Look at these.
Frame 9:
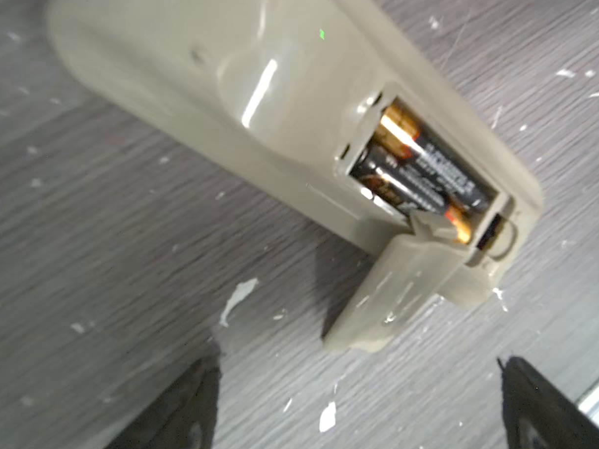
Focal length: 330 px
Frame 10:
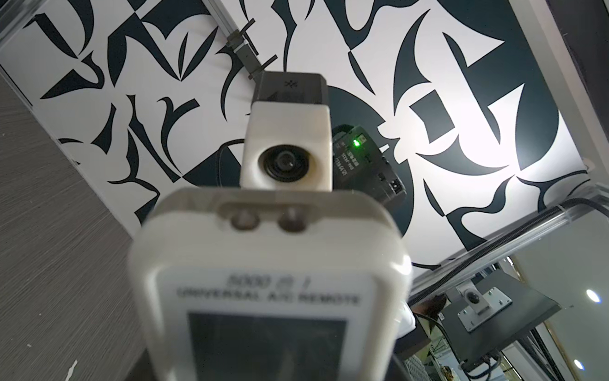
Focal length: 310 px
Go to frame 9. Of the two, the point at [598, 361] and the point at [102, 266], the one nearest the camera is the point at [102, 266].
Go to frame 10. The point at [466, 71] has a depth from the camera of sixty-eight centimetres.
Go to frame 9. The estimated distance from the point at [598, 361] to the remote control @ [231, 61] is twenty-four centimetres.
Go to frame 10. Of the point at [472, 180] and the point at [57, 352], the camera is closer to the point at [57, 352].
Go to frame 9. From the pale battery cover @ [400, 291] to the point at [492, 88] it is seven centimetres.
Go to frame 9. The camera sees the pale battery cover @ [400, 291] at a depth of nine centimetres.
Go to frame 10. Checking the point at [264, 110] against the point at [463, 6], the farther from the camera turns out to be the point at [463, 6].
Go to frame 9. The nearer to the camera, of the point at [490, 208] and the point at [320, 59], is the point at [320, 59].
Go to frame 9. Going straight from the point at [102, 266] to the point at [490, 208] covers eleven centimetres.
